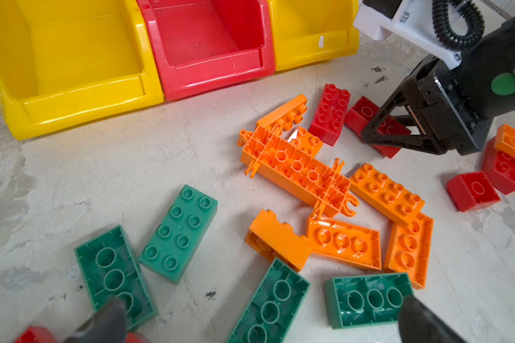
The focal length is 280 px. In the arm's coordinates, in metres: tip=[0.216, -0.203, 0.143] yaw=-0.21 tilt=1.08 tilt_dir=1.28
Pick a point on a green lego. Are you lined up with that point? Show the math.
Green lego: at (259, 333)
Spot straight below the gripper: (232, 333)
Gap right in the picture ≈ 0.019 m
Gap up in the picture ≈ 0.000 m
Picture right, in the arm's axes = (cos(yaw), sin(yaw)) = (cos(-0.21), sin(-0.21)) = (0.978, -0.208)
Picture up, in the arm's axes = (-sin(yaw), cos(yaw)) = (0.208, 0.978)
Move = gap right × picture right + gap up × picture up = 0.019 × (0.978, -0.208) + 0.000 × (0.208, 0.978) = (0.019, -0.004) m
New position = tip + move = (0.216, -0.203) + (0.019, -0.004) = (0.235, -0.207) m
Length of the move = √(0.019² + (-0.004)²) = 0.019 m
Lined up (within 0.02 m)? 0.019 < 0.02, so yes
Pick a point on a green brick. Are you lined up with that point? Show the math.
Green brick: at (107, 262)
Spot straight below the gripper: (232, 333)
Gap right in the picture ≈ -0.090 m
Gap up in the picture ≈ 0.040 m
Picture right, in the arm's axes = (cos(yaw), sin(yaw)) = (cos(-0.21), sin(-0.21)) = (0.978, -0.208)
Picture up, in the arm's axes = (-sin(yaw), cos(yaw)) = (0.208, 0.978)
Move = gap right × picture right + gap up × picture up = -0.090 × (0.978, -0.208) + 0.040 × (0.208, 0.978) = (-0.080, 0.058) m
New position = tip + move = (0.216, -0.203) + (-0.080, 0.058) = (0.136, -0.145) m
Length of the move = √((-0.080)² + 0.058²) = 0.099 m
Lined up (within 0.02 m)? 0.099 ≥ 0.02, so no
